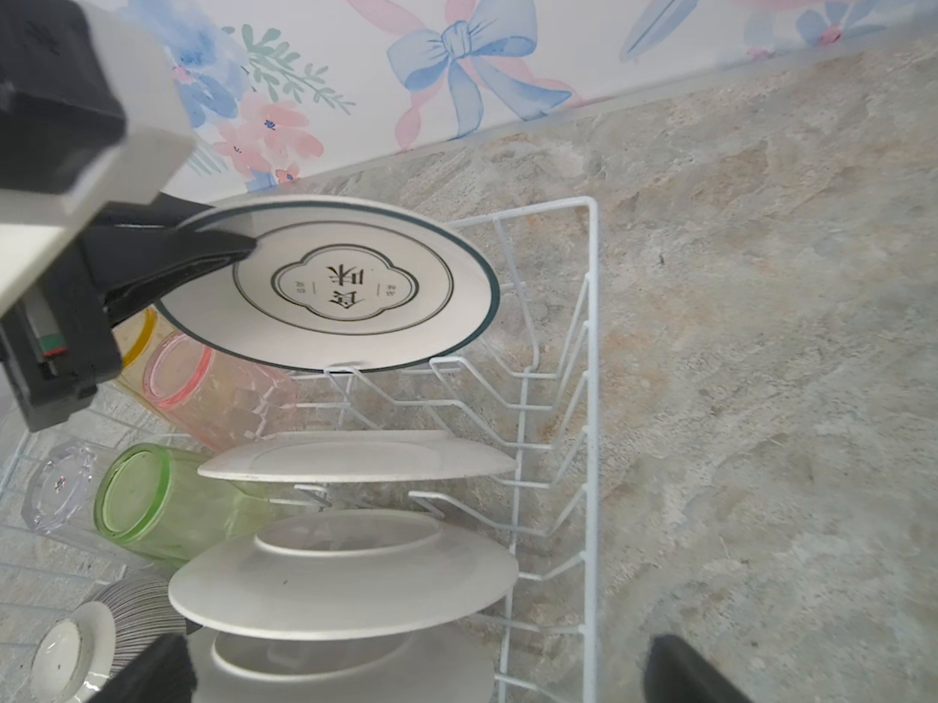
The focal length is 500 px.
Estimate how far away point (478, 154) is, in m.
0.496
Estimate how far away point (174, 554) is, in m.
0.329
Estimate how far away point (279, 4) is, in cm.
46.5
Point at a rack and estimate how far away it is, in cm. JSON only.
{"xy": [513, 391], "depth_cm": 37.2}
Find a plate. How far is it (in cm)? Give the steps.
Location: (353, 572)
Edges: (169, 586), (516, 562)
Size in pixels = sqrt((516 - 169)**2 + (586 - 562)**2) = 348 px
True size ~ 16.4 cm
Depth = focal length * true size / size in pixels = 500 * 16.4 / 348 = 23.6 cm
